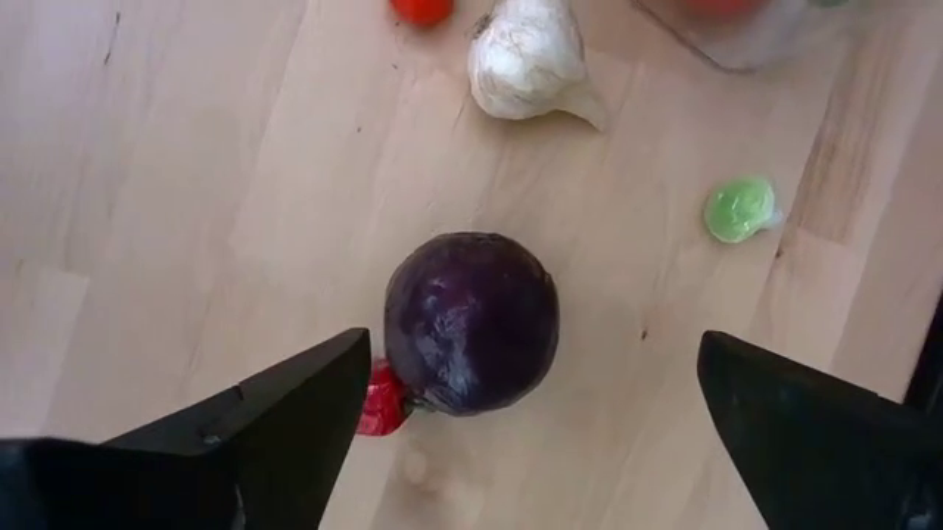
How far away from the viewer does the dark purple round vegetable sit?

0.156 m

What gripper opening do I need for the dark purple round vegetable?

0.061 m

